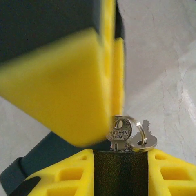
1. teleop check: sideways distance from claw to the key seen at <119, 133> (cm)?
Probably 0.1 centimeters left.
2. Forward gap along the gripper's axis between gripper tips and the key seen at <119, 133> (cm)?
0.6 centimeters along the approach axis.
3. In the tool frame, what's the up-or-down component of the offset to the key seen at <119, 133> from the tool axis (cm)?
1.4 centimeters up in the wrist view.
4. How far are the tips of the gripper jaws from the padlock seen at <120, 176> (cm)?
1.4 centimeters from the fingertips.
